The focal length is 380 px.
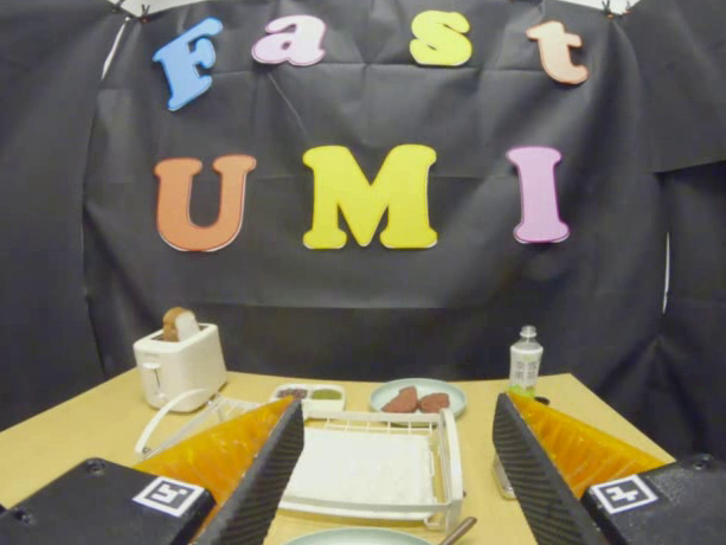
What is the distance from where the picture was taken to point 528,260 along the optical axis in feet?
3.129

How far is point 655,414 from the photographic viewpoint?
85.0 centimetres

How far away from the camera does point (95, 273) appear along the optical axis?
977 mm

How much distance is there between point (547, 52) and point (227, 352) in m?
1.428

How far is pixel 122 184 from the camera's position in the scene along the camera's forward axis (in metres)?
0.966

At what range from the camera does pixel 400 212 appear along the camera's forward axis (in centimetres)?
97.8

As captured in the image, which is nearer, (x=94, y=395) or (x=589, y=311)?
(x=94, y=395)

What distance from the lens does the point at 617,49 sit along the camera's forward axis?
0.849 m

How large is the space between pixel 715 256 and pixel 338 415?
1006 mm

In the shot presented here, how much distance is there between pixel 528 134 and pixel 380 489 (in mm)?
1027

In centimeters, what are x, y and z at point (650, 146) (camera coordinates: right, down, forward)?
(87.7, -43.8, 86.1)

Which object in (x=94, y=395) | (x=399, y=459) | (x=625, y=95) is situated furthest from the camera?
(x=625, y=95)

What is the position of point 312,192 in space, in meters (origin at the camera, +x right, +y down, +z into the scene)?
(-0.137, -0.240, 0.984)

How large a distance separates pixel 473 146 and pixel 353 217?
0.394 m

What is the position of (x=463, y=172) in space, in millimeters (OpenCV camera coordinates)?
(265, -305, 959)

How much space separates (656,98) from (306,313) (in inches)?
50.80

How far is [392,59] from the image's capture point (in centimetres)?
93.7

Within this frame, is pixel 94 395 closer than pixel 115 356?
Yes

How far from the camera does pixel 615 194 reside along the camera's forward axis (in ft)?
2.973

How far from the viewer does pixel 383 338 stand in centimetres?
100.4

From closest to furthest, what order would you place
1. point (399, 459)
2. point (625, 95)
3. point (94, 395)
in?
point (399, 459) → point (94, 395) → point (625, 95)

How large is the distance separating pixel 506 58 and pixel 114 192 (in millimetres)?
1282

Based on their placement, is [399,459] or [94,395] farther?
[94,395]
